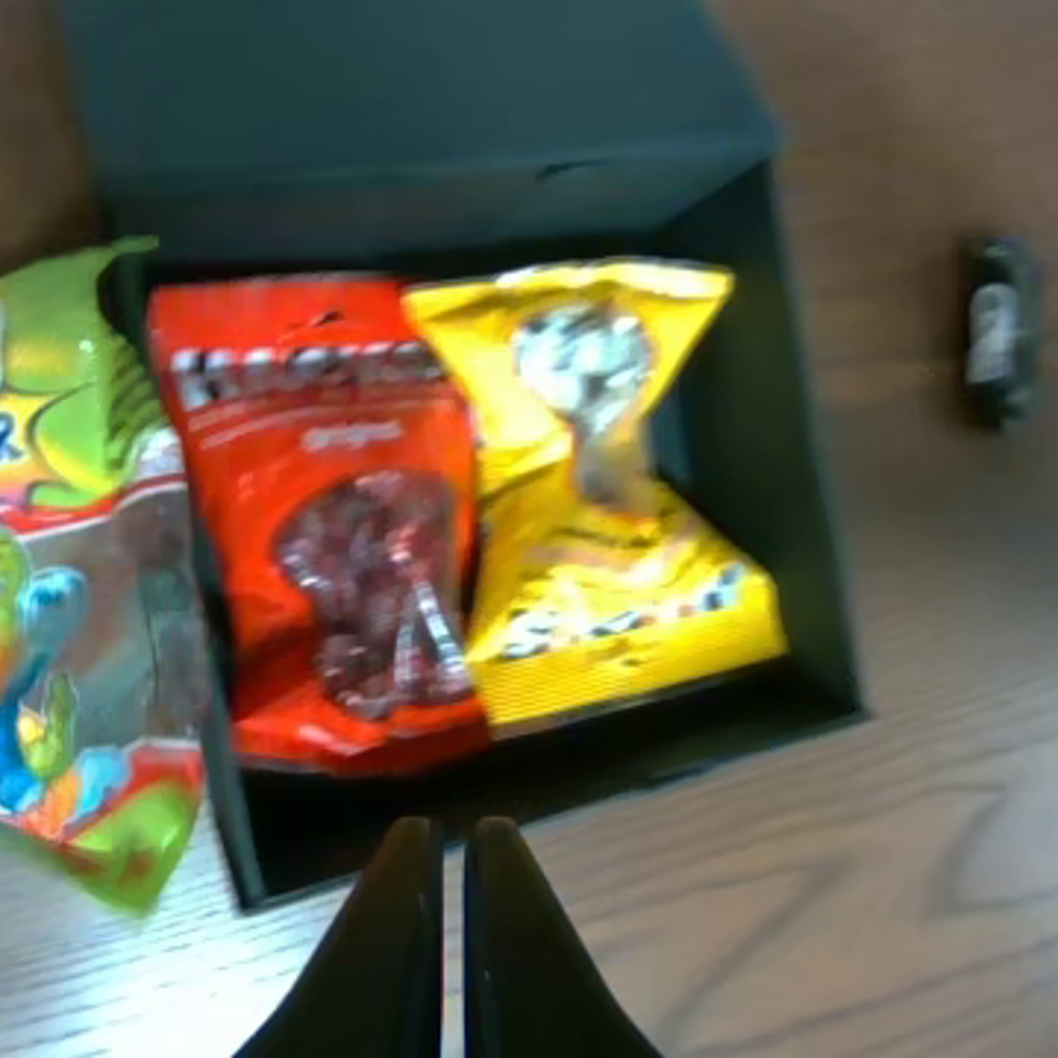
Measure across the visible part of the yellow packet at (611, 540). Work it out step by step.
Physical span ≈ 14.0 cm
Opposite edges: (563, 265), (639, 696)
Apparent span = √((639 − 563)² + (696 − 265)²) = 438 px
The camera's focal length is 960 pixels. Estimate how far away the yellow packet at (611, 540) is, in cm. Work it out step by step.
Distance = focal length × physical span / apparent span = 960 × 14.0 / 438 = 30.7 cm
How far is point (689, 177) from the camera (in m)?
0.300
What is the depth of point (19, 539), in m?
0.217
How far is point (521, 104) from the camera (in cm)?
26.7
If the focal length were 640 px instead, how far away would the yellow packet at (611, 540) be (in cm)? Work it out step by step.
Distance = focal length × physical span / apparent span = 640 × 14.0 / 438 = 20.5 cm
